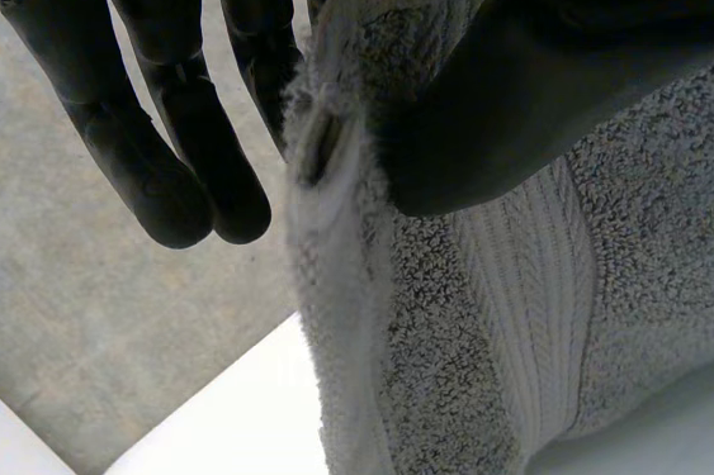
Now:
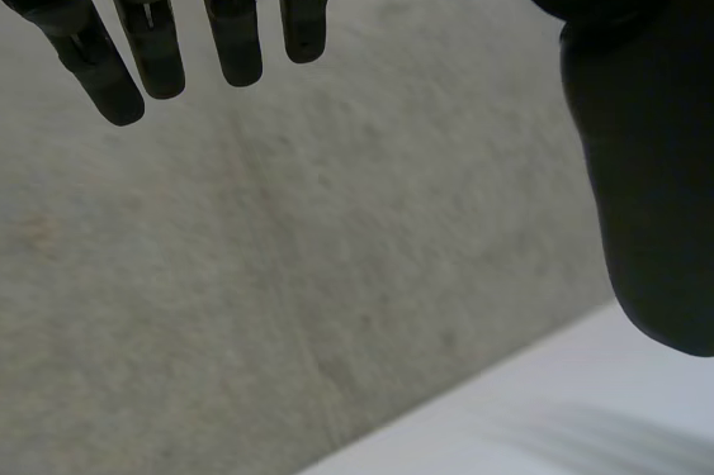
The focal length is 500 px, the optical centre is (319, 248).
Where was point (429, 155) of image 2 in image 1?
out of view
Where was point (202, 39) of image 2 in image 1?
out of view
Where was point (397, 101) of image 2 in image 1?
out of view
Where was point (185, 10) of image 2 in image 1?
out of view
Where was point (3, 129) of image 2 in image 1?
out of view
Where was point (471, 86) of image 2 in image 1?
out of view
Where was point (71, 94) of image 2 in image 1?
out of view
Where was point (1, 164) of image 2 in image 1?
out of view
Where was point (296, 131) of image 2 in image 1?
out of view
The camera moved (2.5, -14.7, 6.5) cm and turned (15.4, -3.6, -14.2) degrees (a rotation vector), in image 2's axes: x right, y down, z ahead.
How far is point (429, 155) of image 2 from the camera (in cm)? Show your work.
In image 1: out of view, so can't triangulate
Estimated depth ~ 74.4 cm
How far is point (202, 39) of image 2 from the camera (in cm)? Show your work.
In image 1: out of view, so can't triangulate
Estimated depth ~ 64.4 cm
